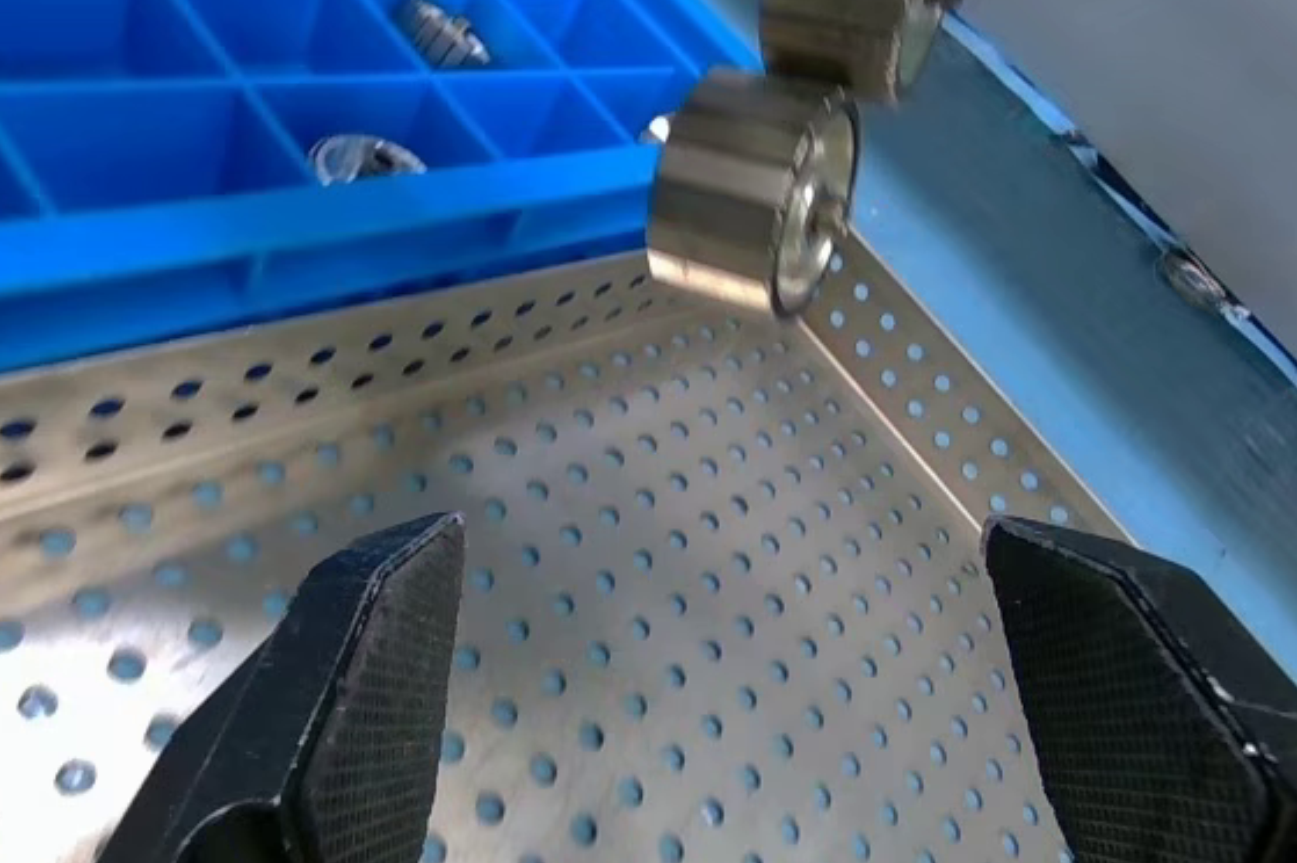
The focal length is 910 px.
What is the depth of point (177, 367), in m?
0.171
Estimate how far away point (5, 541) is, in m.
0.172
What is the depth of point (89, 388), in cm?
16.1
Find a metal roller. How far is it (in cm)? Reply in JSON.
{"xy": [750, 216], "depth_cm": 13.6}
